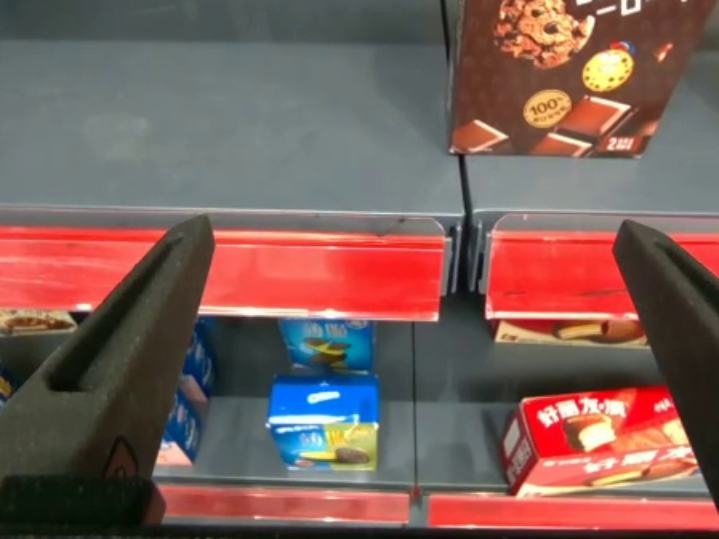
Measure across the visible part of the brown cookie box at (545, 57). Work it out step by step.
Physical size ≈ 8.8 cm
Opposite edges: (453, 56), (687, 60)
Size in the image = sqrt((687 - 453)^2 + (60 - 56)^2) = 234 px
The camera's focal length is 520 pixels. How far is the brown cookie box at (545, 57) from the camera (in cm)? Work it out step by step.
Distance from the camera = focal length * physical size / size in the image = 520 * 8.8 / 234 = 19.6 cm
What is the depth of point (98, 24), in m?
0.327
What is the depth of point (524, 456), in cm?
47.6
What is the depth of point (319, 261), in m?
0.222
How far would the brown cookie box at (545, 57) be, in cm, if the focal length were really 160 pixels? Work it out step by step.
Distance from the camera = focal length * physical size / size in the image = 160 * 8.8 / 234 = 6.0 cm
